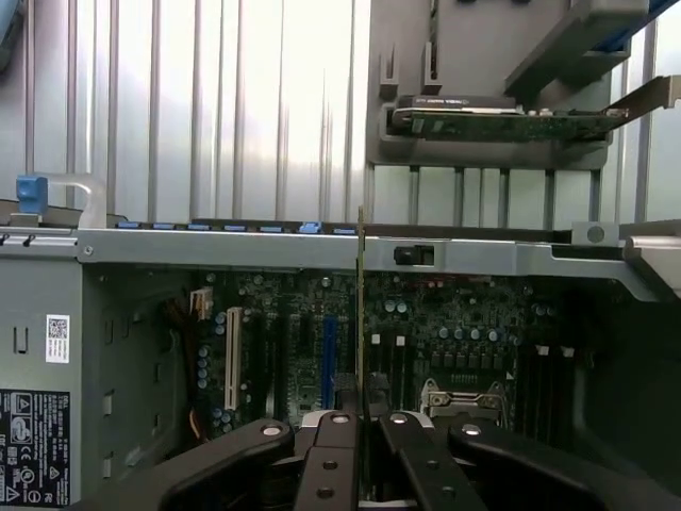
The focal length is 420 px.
Distance of the spot at pixel (x=46, y=35) from camera < 10 inches? (yes/no) -> no
Tell me: the spot at pixel (x=436, y=108) or the spot at pixel (x=263, y=179), which is nearer the camera? -> the spot at pixel (x=436, y=108)
What is the depth value of the spot at pixel (x=443, y=295)? -> 14.0 inches
